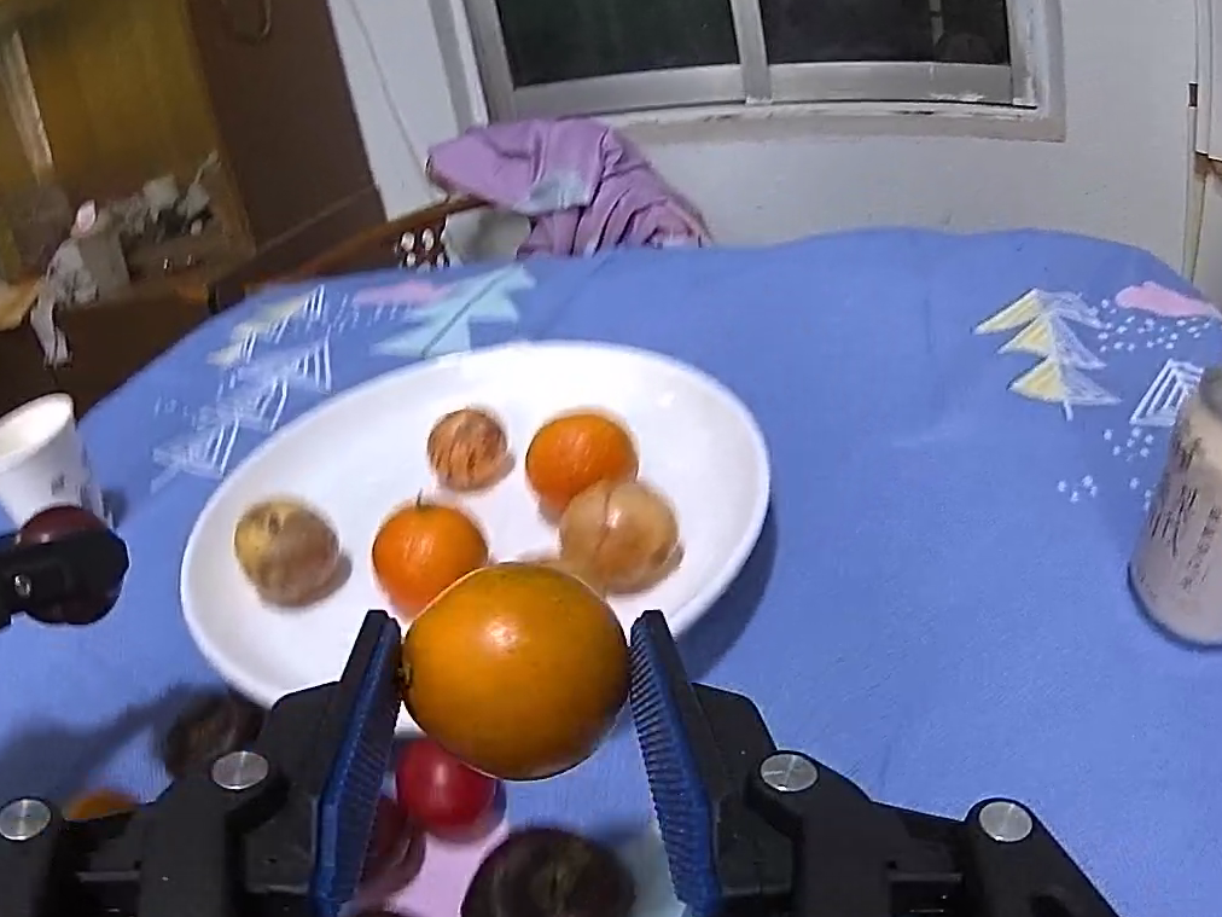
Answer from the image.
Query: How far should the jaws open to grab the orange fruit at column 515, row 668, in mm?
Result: A gripper closing on the orange fruit at column 515, row 668 needs an opening of about 35 millimetres.
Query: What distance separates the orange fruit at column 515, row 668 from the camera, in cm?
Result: Seen from the camera, the orange fruit at column 515, row 668 lies at a depth of 11 centimetres.
